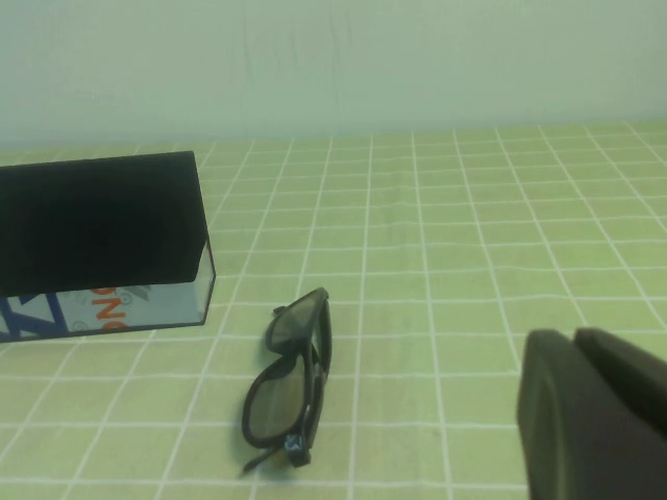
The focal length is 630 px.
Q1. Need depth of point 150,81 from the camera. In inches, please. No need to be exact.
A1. 30

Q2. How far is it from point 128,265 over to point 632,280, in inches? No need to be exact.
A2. 14

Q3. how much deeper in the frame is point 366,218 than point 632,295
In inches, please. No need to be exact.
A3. 5

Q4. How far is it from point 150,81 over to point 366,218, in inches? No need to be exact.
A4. 14

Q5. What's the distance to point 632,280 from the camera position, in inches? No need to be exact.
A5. 18

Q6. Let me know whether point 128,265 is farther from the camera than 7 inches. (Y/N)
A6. Y

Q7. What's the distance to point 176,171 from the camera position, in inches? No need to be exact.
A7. 18

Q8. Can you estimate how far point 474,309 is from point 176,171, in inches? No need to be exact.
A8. 9

